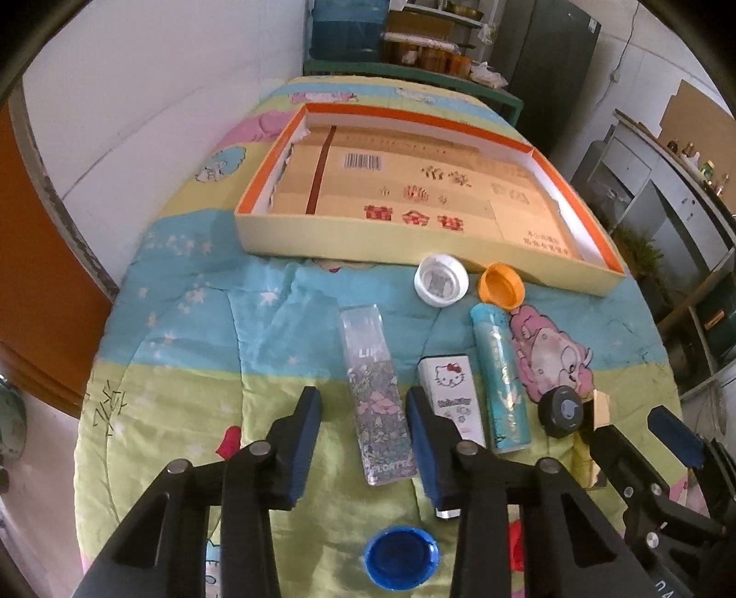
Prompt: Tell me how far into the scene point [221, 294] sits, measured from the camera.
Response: Approximately 14.7 cm.

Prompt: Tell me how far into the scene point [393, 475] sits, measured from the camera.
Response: Approximately 9.8 cm.

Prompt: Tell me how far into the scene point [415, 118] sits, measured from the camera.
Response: Approximately 26.8 cm.

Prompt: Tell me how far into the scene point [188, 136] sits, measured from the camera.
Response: Approximately 20.4 cm.

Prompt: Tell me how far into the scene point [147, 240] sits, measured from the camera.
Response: Approximately 16.5 cm.

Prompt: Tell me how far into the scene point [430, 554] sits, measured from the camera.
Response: Approximately 8.6 cm.

